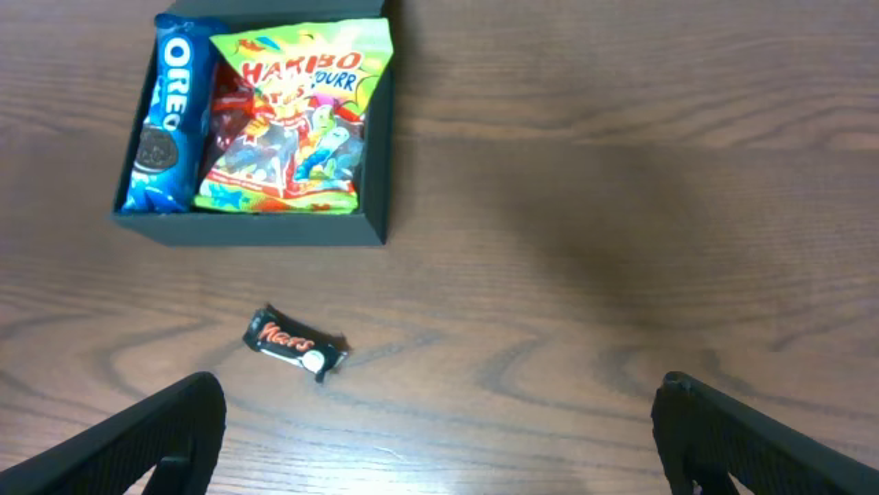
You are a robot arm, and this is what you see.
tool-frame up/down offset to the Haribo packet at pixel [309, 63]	6 centimeters up
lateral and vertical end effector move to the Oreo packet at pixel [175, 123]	20 centimeters to the left and 1 centimeter up
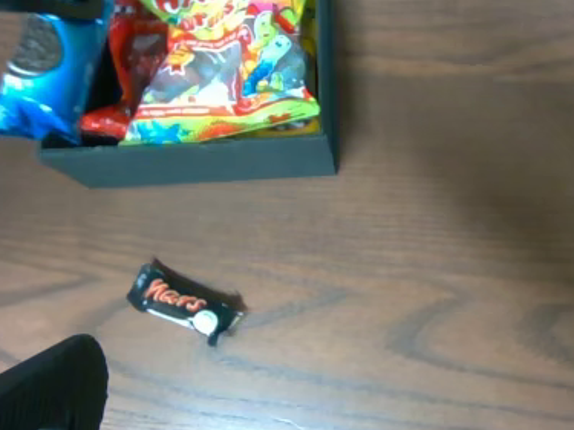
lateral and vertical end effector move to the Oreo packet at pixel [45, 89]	17 centimeters to the left and 1 centimeter up
